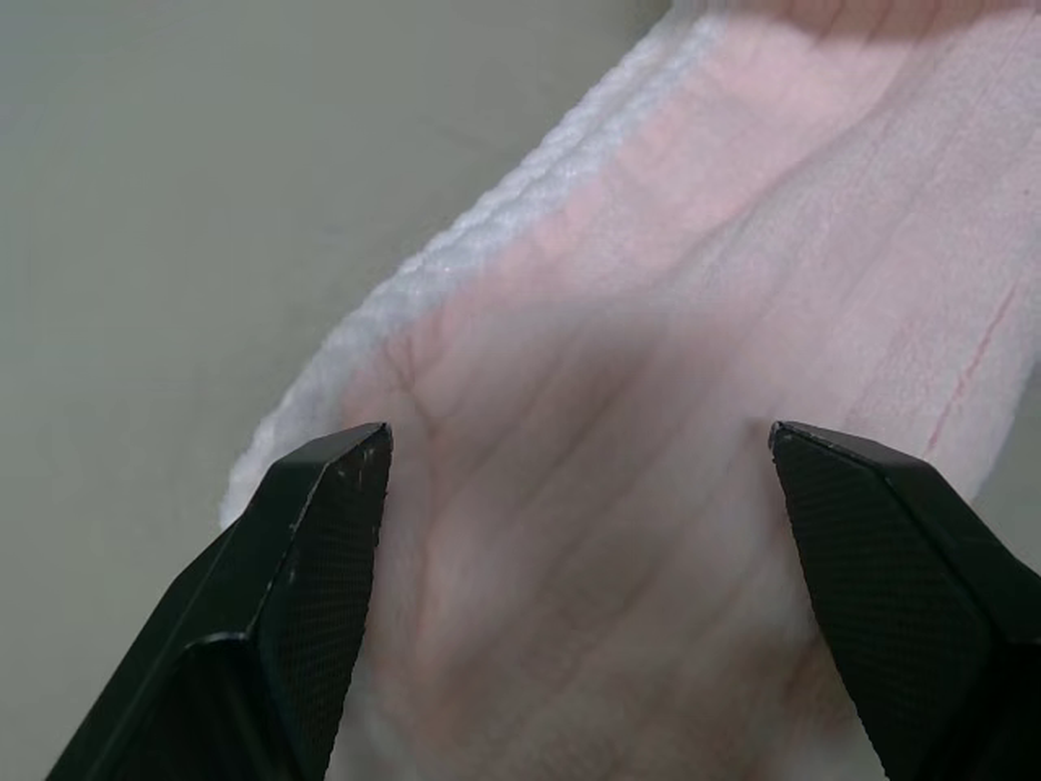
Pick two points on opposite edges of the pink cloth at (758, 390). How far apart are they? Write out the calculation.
Actual span ≈ 12.7 cm
Edge pixels: (296, 390), (1020, 390)
Span in the image = 1020 - 296 = 724 px
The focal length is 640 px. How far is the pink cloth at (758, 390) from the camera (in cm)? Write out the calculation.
Distance = focal length * actual span / span in the image = 640 * 12.7 / 724 = 11.2 cm
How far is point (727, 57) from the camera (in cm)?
15.9
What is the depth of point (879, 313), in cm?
11.3
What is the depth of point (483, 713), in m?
0.085
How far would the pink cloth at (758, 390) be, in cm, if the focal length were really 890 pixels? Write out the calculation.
Distance = focal length * actual span / span in the image = 890 * 12.7 / 724 = 15.6 cm
